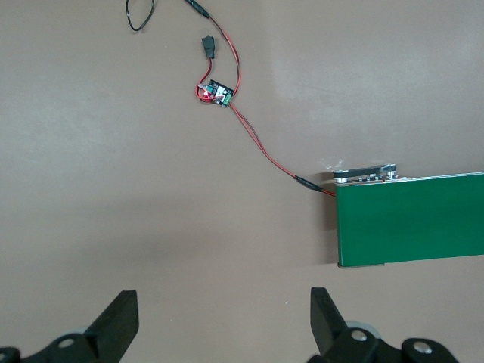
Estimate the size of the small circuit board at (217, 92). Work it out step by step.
Real size ≈ 4.9 cm
Endpoints: (206, 87), (229, 99)
Apparent size = √((229 − 206)² + (99 − 87)²) = 26 px
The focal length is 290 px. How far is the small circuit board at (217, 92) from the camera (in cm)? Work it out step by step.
Distance = focal length × real size / apparent size = 290 × 4.9 / 26 = 54.7 cm
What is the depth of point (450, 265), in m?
0.602
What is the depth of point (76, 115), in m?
0.565
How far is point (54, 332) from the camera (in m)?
0.634
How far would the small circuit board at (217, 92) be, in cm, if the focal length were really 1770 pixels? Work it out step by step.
Distance = focal length × real size / apparent size = 1770 × 4.9 / 26 = 333.6 cm
